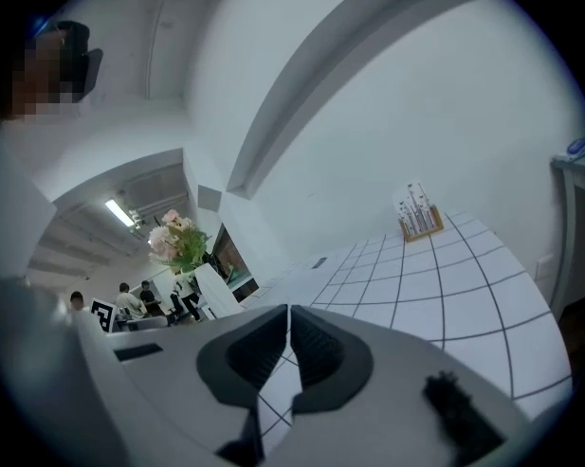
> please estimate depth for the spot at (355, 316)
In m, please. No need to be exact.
0.21 m
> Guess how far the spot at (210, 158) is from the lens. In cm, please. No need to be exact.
107 cm
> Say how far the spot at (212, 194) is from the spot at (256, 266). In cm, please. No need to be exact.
73 cm
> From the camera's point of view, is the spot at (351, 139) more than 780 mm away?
no
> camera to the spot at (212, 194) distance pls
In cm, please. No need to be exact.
111 cm
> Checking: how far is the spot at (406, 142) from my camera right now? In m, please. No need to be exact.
0.36 m
